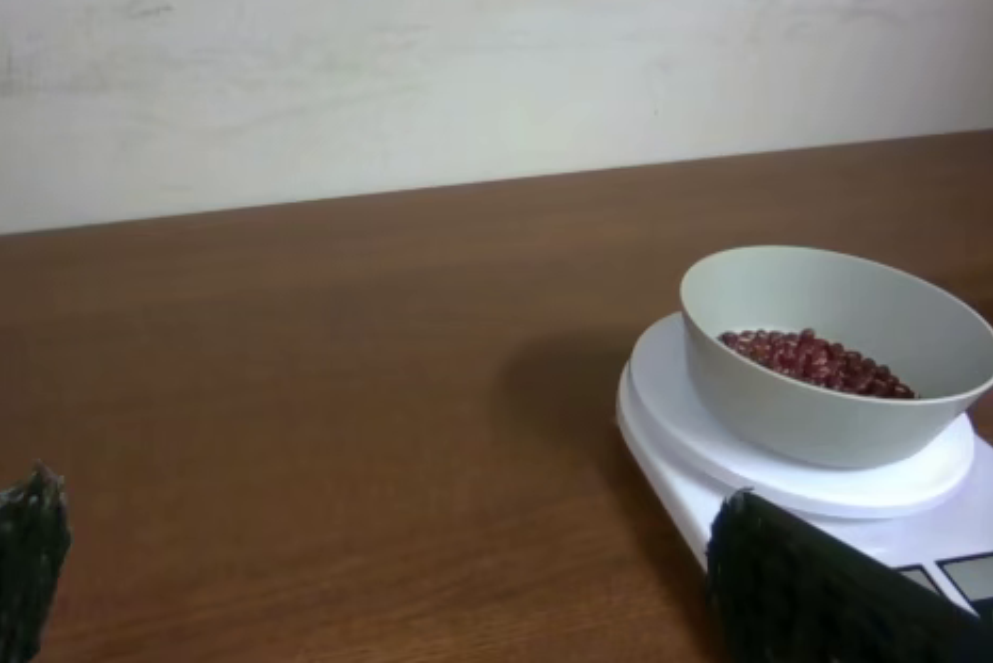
sideways move needed to align with the small white digital scale at pixel x=945, y=512 in centimeters? -> 22.2 cm right, roughly.
How far back from the lens is the round white bowl at pixel x=755, y=288 in centimeters? -> That's 34.8 cm.
How far is the small white digital scale at pixel x=945, y=512 beyond where the jaws currently end, along the gripper axis in centimeters? -> About 13.8 cm.
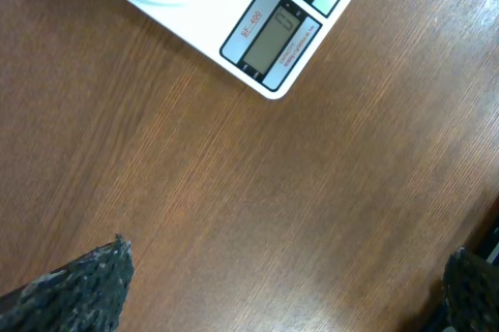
sideways move needed to align with the scale at pixel x=253, y=9 in centimeters? -> 3.2 cm left, roughly.
How far back from the lens is the scale at pixel x=253, y=9 in centimeters? -> That's 26.3 cm.
How far is the display at pixel x=283, y=25 beyond where the jaws currently end, along the gripper axis in centimeters? -> About 21.3 cm.
